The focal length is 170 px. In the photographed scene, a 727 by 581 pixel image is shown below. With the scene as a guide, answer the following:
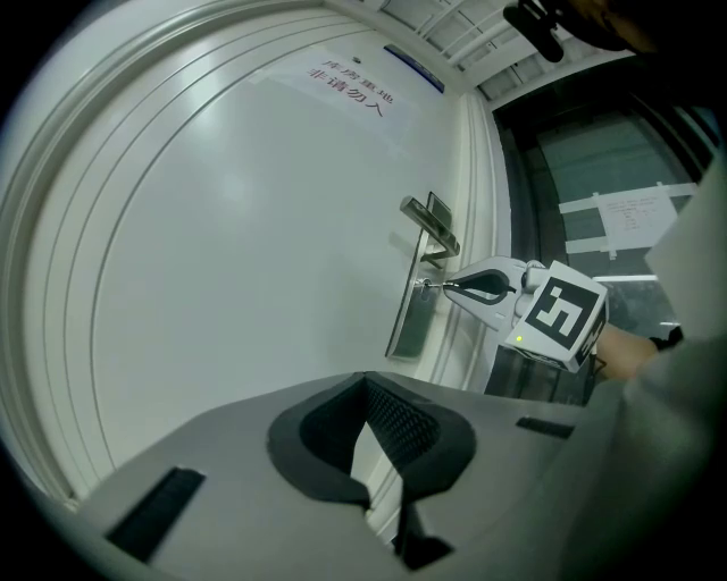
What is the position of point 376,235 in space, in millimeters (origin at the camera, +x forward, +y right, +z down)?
(260, 18, -83)

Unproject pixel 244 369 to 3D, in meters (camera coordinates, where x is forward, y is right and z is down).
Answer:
(0.175, -0.149, 0.101)

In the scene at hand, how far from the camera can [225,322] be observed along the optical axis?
167 mm

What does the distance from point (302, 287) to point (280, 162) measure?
178 millimetres

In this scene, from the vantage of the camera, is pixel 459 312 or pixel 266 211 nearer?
pixel 266 211

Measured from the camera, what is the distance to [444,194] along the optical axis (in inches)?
13.61

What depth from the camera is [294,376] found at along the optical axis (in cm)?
20.3

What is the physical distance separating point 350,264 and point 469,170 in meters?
0.43

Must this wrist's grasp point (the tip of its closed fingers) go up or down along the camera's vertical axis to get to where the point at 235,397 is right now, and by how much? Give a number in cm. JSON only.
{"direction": "down", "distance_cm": 8.7}

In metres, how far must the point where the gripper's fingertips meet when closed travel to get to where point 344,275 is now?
0.15

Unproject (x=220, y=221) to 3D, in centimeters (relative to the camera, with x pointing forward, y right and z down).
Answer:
(16.2, -17.3, -8.0)

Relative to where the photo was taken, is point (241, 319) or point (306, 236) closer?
point (241, 319)

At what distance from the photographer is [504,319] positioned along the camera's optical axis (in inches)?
6.65

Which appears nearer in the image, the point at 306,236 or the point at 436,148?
the point at 306,236

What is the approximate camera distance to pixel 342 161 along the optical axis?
9.18 inches

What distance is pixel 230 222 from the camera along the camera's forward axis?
0.550 feet

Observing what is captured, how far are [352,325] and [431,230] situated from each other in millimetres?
178

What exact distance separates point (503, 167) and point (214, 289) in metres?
1.03

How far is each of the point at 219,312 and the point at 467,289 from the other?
33.0 cm

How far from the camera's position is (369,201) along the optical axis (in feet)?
0.84

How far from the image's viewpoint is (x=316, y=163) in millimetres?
215

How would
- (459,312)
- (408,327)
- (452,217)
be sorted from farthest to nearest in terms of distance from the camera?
(452,217) → (459,312) → (408,327)

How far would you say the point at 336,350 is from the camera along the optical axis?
23.0cm

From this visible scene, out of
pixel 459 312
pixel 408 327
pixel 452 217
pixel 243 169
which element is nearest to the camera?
pixel 243 169

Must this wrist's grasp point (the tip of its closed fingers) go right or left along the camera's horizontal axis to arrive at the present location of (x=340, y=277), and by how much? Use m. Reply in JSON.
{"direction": "left", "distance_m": 0.042}

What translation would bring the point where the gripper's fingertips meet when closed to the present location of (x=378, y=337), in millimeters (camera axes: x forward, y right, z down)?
(150, 13, 24)

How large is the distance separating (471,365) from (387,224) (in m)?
0.33
